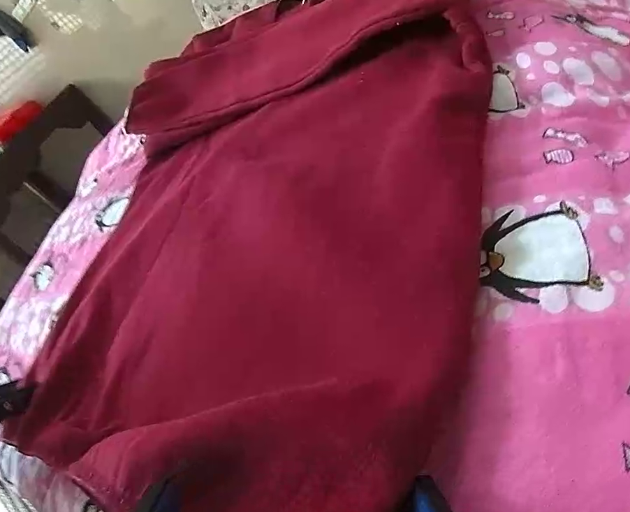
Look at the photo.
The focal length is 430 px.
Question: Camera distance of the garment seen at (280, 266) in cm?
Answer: 20.5

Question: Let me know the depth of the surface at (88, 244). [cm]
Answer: 42.6

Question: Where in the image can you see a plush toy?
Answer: not visible

